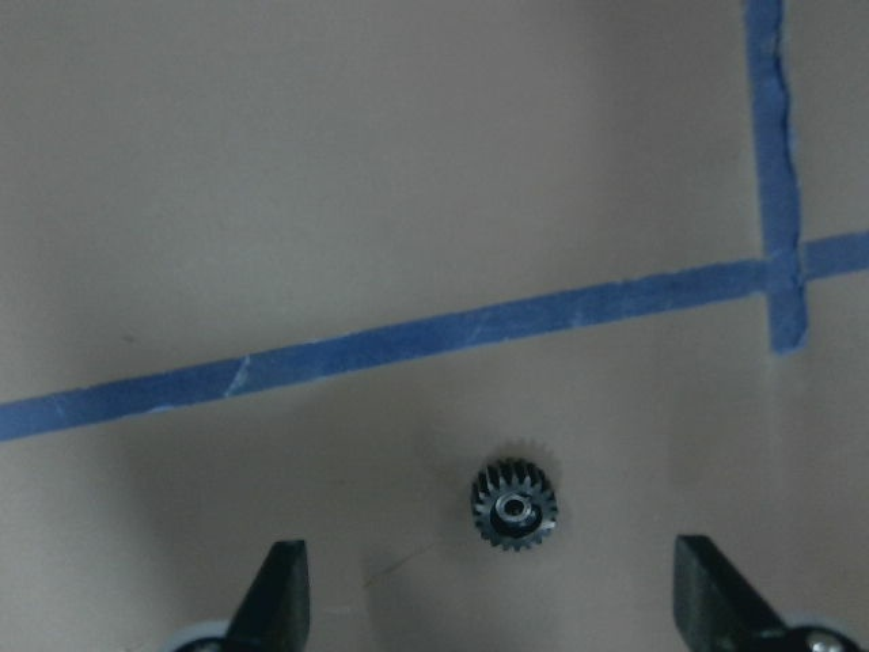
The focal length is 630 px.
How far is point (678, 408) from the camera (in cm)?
16.6
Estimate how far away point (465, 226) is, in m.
0.153
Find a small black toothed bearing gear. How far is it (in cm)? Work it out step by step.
Pixel: (513, 505)
Endpoints: (504, 459), (522, 548)
Span in pixels = √((522 − 504)² + (548 − 459)²) = 91 px
Real span ≈ 2.5 cm
Depth = focal length × real span ÷ span in pixels = 630 × 2.5 ÷ 91 = 17.3 cm
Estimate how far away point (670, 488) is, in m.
0.171
